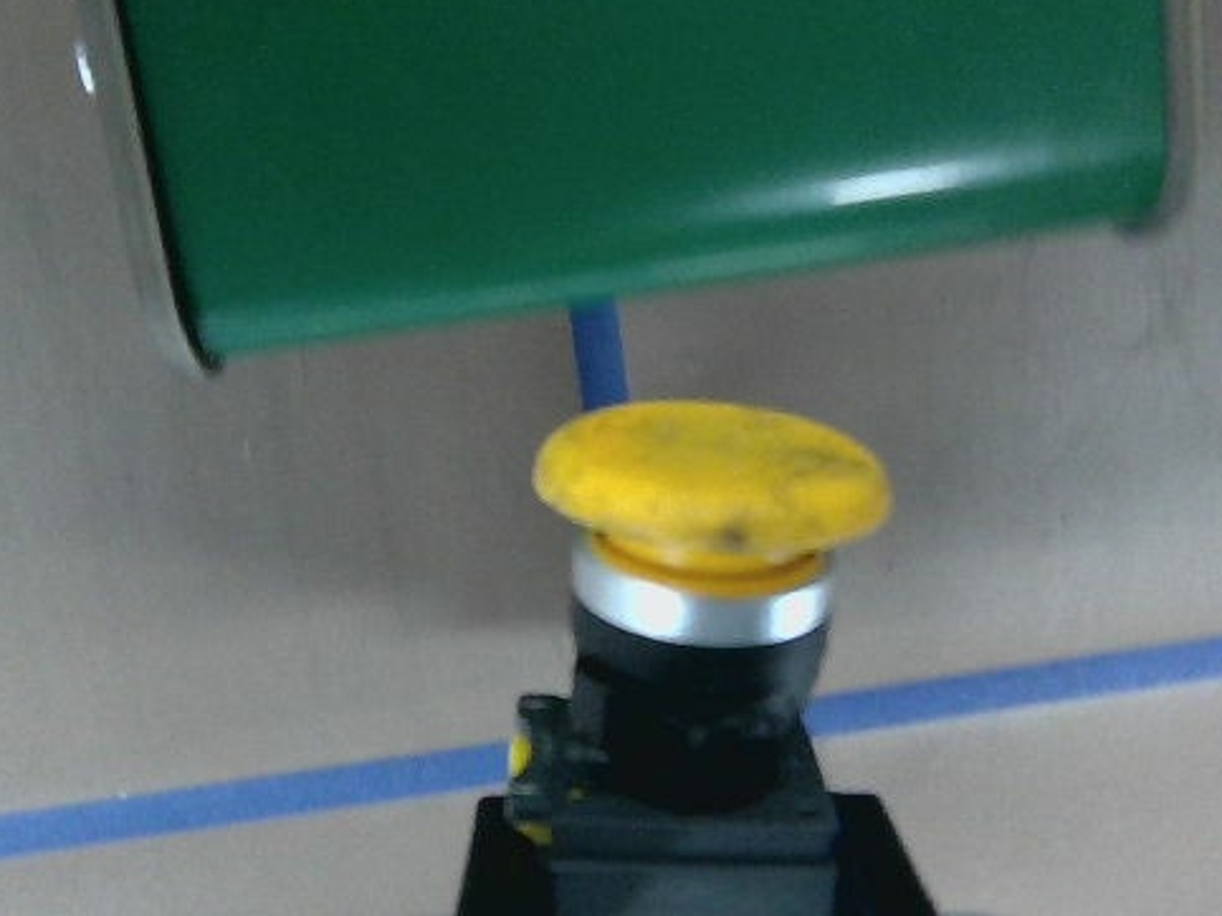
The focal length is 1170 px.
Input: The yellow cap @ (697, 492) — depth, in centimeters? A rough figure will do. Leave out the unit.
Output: 14
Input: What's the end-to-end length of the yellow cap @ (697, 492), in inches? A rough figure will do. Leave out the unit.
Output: 2
